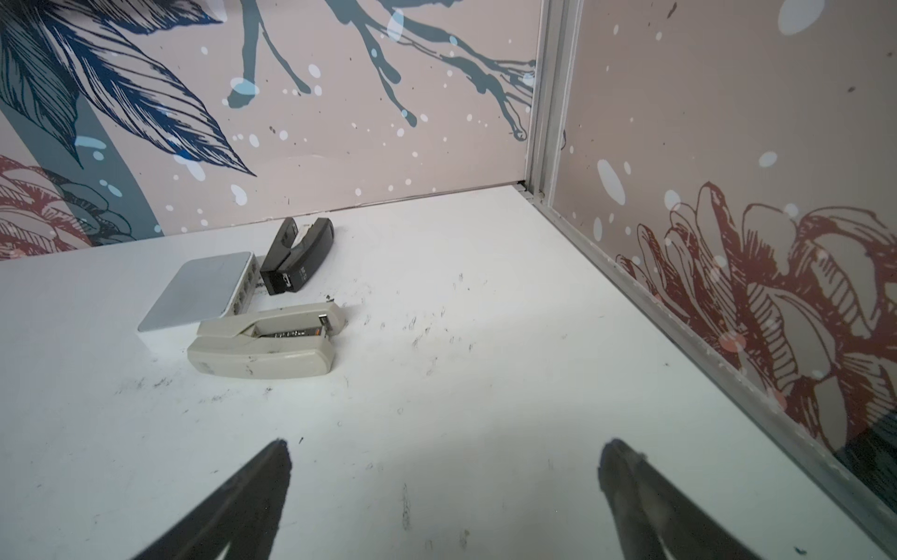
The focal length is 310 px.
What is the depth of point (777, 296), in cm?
24.1
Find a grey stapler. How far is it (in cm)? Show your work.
Position in the image: (266, 345)
Edge pixels: (187, 354), (328, 338)
Apparent size = √((328 - 187)² + (354 - 338)²) = 142 px
Real size ≈ 10.2 cm
Distance = focal length × real size / apparent size = 310 × 10.2 / 142 = 22.3 cm
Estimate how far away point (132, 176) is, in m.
0.41
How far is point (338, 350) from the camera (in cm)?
25.7
